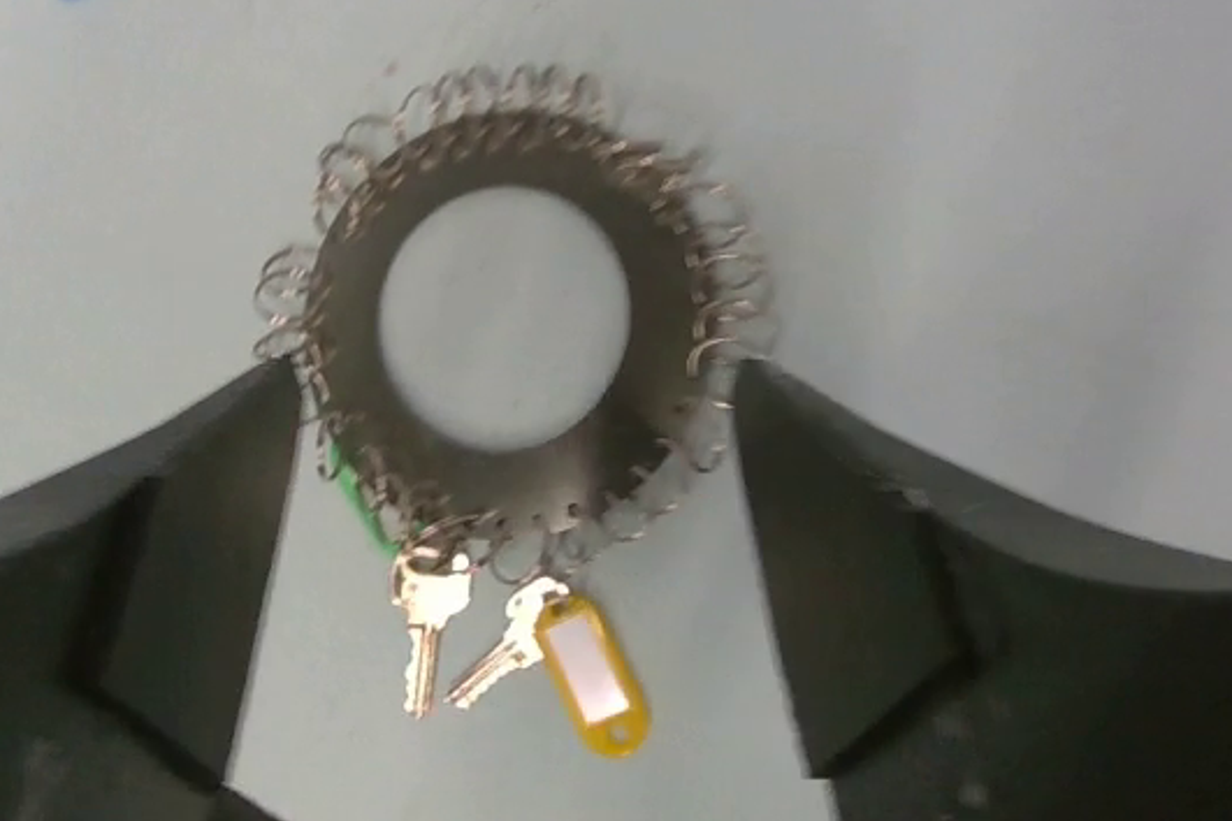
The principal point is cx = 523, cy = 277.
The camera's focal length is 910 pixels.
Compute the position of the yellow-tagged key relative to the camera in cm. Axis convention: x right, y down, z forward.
1.9, 11.6, 27.0
